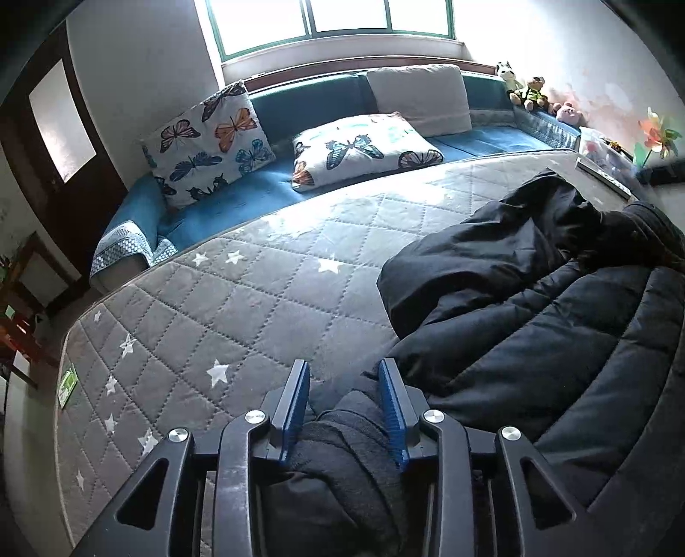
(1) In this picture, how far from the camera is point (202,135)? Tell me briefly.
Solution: It's about 101.5cm away.
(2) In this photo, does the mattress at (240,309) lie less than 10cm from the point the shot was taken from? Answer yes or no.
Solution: No
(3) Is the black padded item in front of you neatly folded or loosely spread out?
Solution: Loosely spread out
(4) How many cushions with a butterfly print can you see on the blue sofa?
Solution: Two
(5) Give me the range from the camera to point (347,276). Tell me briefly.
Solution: It's about 25.6cm away.
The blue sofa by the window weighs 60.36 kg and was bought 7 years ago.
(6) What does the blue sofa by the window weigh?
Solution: The blue sofa weighs 60.36 kg.
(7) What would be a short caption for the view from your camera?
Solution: Gripper over a bedroom scene
